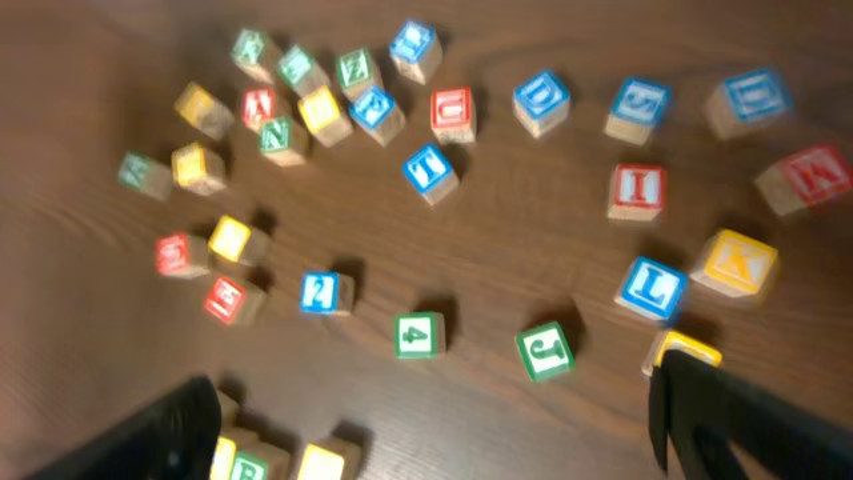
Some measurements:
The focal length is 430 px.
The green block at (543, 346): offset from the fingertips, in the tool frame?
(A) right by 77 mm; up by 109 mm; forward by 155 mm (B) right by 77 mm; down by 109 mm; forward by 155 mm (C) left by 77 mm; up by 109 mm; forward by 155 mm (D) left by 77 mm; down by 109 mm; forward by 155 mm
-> B
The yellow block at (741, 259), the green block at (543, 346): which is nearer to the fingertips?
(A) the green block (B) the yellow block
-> A
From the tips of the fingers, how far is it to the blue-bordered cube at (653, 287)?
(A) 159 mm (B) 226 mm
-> B
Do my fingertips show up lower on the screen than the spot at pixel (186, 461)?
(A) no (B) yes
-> A
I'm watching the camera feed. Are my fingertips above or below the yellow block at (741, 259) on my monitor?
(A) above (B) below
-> B
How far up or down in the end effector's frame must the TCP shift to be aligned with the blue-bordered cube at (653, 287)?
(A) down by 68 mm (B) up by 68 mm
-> A
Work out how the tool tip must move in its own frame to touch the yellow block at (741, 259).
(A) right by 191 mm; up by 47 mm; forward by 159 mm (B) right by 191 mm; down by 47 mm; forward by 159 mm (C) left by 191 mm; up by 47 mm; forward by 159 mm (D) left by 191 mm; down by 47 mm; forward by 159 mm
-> B
